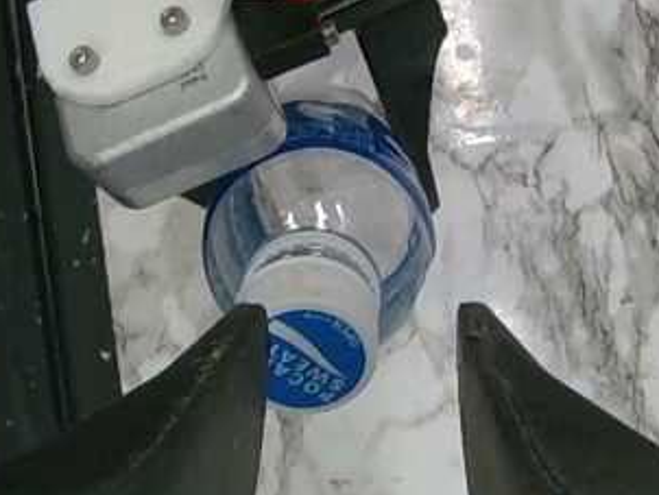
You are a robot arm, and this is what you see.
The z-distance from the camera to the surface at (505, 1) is 0.447 meters.
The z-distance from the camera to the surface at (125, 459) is 0.085 meters.
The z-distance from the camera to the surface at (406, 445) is 0.462 meters.
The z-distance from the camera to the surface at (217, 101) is 0.172 meters.
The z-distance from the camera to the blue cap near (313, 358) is 0.170 meters.
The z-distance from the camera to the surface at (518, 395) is 0.097 meters.
